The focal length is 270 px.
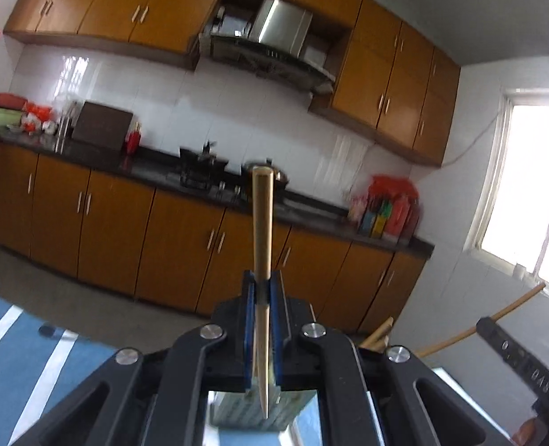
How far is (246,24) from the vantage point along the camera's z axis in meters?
1.606

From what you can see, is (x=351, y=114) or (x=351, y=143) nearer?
(x=351, y=114)

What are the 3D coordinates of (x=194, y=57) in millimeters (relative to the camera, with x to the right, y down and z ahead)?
(-498, -1040, 1441)

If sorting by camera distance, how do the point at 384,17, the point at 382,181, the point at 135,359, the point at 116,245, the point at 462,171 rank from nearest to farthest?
the point at 135,359 < the point at 116,245 < the point at 384,17 < the point at 462,171 < the point at 382,181

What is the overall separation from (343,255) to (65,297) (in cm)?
167.9

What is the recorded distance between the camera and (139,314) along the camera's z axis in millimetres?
1371

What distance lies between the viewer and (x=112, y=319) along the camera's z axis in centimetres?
122.0

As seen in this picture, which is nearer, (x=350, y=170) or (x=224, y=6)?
(x=224, y=6)

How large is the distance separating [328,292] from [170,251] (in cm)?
100.5

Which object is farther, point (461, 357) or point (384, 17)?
point (384, 17)

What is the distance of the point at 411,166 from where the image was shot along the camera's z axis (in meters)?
2.266

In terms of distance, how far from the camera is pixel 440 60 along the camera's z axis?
1.667m

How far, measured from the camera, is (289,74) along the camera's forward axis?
156.5 cm

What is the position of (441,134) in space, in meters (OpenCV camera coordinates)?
(1.365, -0.703, 1.841)

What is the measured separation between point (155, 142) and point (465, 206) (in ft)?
7.399

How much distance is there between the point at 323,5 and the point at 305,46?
1.394ft

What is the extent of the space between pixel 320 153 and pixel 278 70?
28.91 inches

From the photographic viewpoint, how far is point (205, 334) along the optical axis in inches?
2.97

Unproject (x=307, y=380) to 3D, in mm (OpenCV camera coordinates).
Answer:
(10, 45, 68)

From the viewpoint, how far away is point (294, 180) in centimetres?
203.8

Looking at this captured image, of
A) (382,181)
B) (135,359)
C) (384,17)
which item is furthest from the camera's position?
(382,181)

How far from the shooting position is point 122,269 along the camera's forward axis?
1351 mm

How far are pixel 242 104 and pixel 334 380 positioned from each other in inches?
77.10
